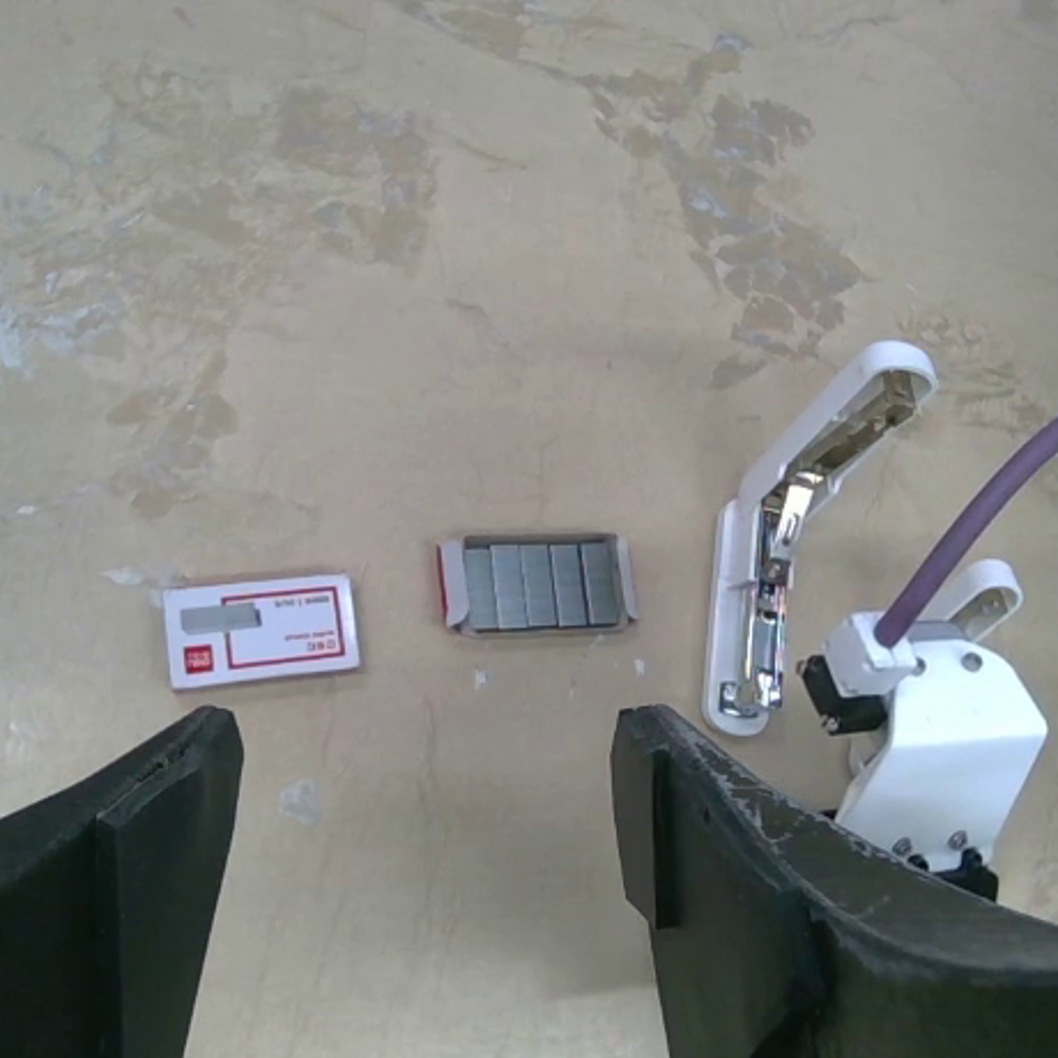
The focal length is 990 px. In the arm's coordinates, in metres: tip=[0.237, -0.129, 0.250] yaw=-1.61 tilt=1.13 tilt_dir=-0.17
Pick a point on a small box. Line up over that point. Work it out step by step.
Small box: pixel (256, 631)
Where the gripper would land: (286, 797)
Offset right in the image ≈ -0.016 m
Offset up in the image ≈ 0.058 m
Image right, in the arm's axes = (cos(yaw), sin(yaw)) = (cos(-1.61), sin(-1.61)) = (-0.039, -0.999)
Image up, in the arm's axes = (-sin(yaw), cos(yaw)) = (0.999, -0.039)
Move = offset right × image right + offset up × image up = -0.016 × (-0.039, -0.999) + 0.058 × (0.999, -0.039) = (0.059, 0.014) m
Target = tip + move = (0.237, -0.129) + (0.059, 0.014) = (0.296, -0.115) m
Distance to move = √(0.059² + 0.014²) = 0.061 m
Lined up before the move (within 0.02 m)? 0.061 ≥ 0.02, so no
